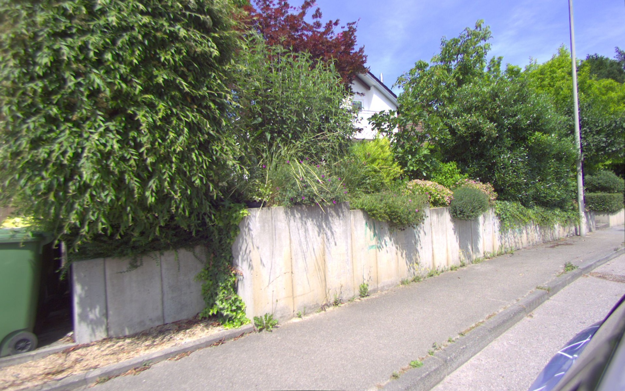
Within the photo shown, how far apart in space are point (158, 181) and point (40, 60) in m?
1.10

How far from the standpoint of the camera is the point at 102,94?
7.74 ft

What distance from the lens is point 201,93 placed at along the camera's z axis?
2.82 metres

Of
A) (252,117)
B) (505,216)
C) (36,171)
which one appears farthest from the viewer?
(505,216)

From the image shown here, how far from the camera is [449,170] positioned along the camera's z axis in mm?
7529

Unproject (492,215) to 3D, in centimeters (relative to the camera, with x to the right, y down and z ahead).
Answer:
(393, 49, 690)

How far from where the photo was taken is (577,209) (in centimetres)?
1073

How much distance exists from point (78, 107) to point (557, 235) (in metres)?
11.5

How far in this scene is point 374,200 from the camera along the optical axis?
4.44 meters

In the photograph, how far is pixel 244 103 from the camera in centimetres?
326

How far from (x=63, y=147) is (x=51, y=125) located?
22 centimetres

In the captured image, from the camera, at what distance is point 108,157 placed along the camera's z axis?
2486 millimetres

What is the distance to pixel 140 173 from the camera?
2674 millimetres

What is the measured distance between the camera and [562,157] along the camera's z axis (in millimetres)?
9443

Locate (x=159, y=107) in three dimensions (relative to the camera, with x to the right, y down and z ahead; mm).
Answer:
(-1197, -650, 2597)

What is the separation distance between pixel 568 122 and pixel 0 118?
44.5 feet

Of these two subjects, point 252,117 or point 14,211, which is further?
point 252,117

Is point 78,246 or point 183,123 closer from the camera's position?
point 183,123

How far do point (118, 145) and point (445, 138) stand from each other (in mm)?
7577

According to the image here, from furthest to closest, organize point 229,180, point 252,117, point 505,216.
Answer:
point 505,216
point 252,117
point 229,180

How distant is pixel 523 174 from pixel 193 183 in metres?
7.77

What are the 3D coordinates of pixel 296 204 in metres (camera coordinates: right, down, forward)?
(-0.14, 0.14, 3.68)

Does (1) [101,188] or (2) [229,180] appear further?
(2) [229,180]
